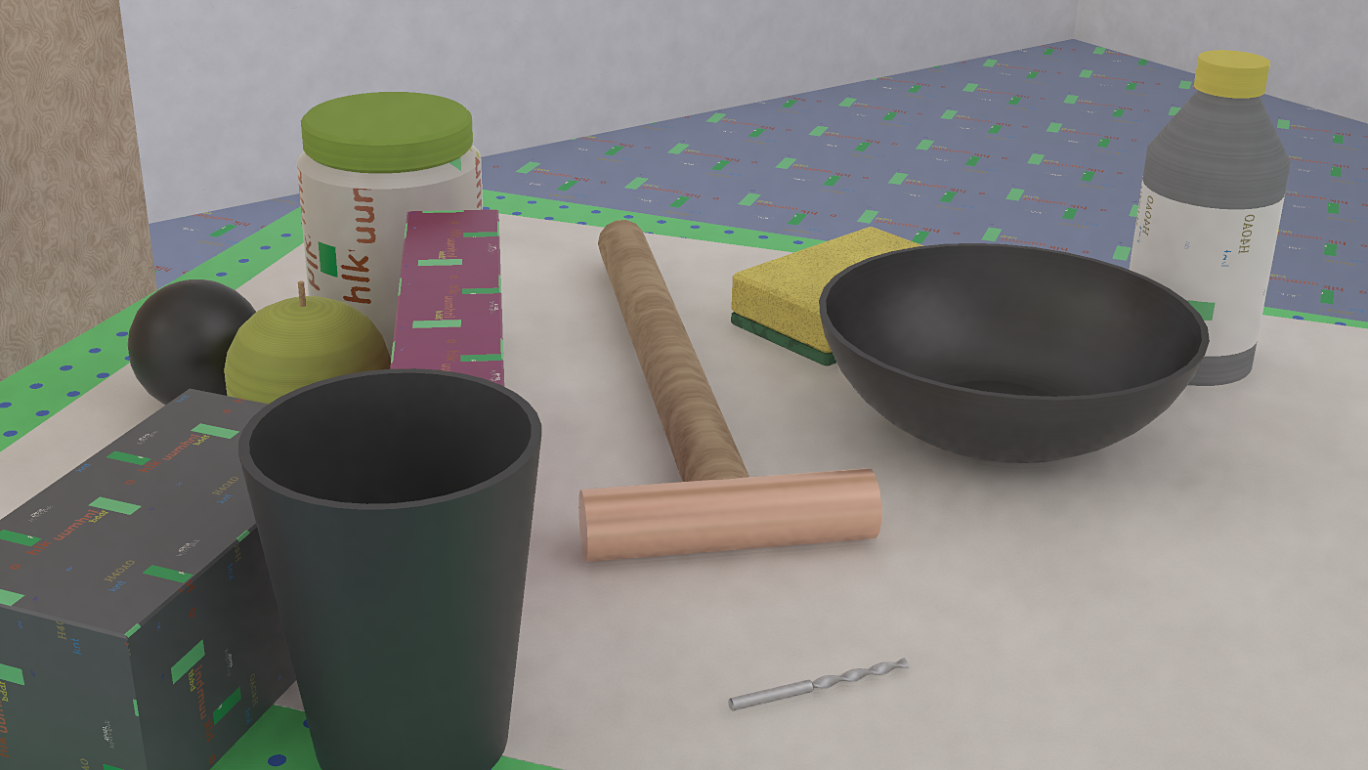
Need depth of the ball seen at (186, 337) from the camera.
0.682 m
So how far away from us is the cup seen at (402, 574) in this picture?
0.448 m
Estimate depth: pixel (149, 403).
0.723 m
